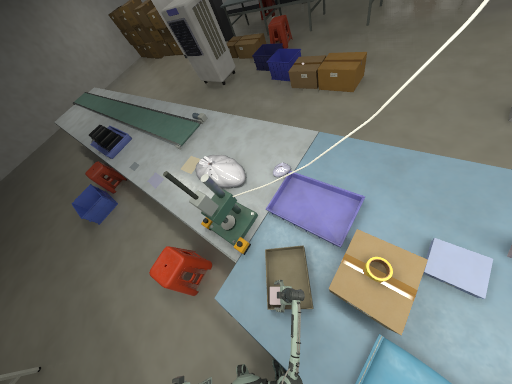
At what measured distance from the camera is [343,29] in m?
3.751

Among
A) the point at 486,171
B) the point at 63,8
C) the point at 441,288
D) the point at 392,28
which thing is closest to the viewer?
the point at 441,288

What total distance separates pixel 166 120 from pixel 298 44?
3.357 meters

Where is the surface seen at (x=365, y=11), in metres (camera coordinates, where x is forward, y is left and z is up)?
(3.802, -2.209, 3.642)

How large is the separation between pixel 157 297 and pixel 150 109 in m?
2.758

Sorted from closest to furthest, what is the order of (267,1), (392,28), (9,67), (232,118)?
1. (232,118)
2. (392,28)
3. (267,1)
4. (9,67)

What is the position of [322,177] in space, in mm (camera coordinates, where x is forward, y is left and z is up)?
(1473, -520, 113)

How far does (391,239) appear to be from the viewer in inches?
44.15

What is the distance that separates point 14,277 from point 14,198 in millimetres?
3074

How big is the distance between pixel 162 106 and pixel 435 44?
4220mm

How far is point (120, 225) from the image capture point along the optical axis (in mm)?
3126

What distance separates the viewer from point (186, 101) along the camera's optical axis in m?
4.497

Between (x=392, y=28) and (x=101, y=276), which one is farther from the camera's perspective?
(x=392, y=28)

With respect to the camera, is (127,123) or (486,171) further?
(127,123)

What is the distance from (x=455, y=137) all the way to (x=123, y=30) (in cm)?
985.5

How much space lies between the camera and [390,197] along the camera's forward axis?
1237mm

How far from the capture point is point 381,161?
1.376 metres

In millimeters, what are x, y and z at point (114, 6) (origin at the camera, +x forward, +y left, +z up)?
(6720, 5046, 6615)

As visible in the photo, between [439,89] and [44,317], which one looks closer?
[439,89]

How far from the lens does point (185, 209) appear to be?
1791mm

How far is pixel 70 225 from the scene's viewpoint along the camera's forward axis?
3.605 metres

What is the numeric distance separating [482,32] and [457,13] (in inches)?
26.29

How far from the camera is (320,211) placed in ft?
4.399
